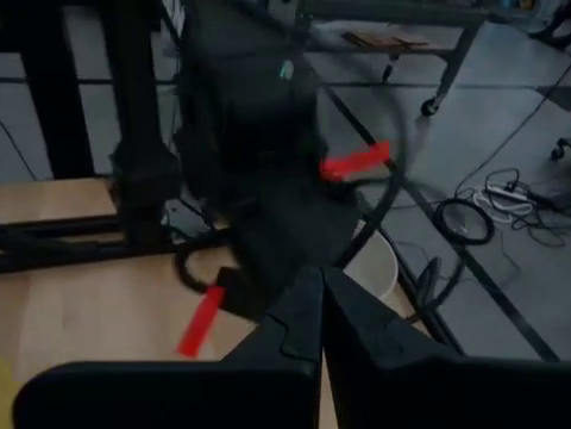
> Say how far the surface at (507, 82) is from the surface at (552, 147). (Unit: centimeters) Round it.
approx. 116 centimeters
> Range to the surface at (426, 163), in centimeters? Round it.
approx. 237 centimeters
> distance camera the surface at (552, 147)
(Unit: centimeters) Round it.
approx. 278 centimeters
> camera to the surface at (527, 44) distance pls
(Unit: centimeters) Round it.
approx. 479 centimeters
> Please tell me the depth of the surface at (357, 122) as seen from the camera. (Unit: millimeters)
approx. 2598 millimeters
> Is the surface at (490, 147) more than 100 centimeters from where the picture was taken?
yes
